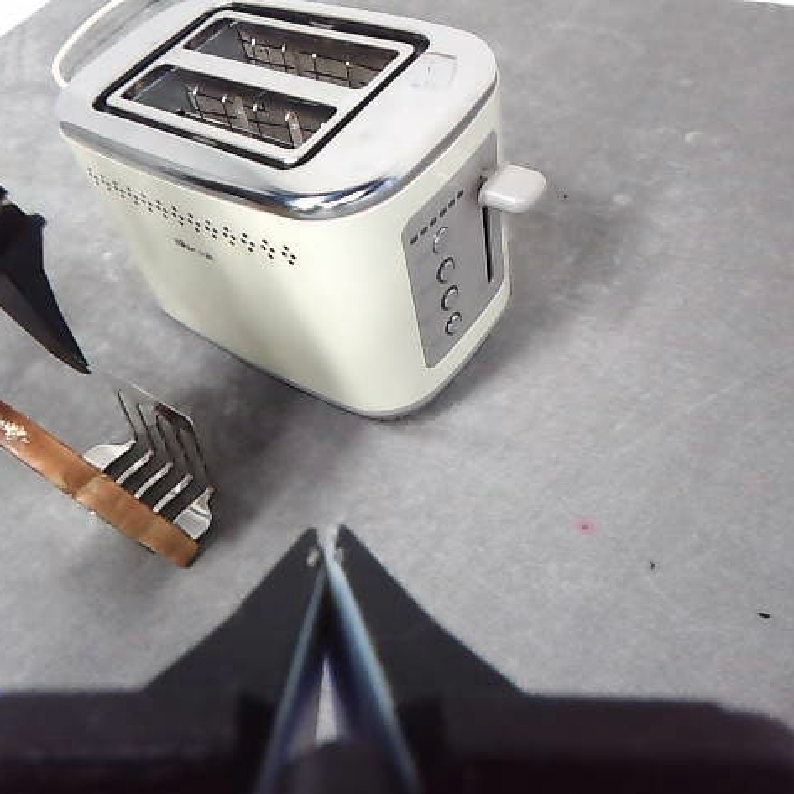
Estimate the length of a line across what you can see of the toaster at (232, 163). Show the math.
Real size ≈ 27.9 cm
Endpoints: (58, 106), (509, 254)
Size in the image = √((509 - 58)² + (254 - 106)²) = 475 px
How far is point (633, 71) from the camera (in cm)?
63.8
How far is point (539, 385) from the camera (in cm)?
47.0
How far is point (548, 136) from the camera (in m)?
0.613
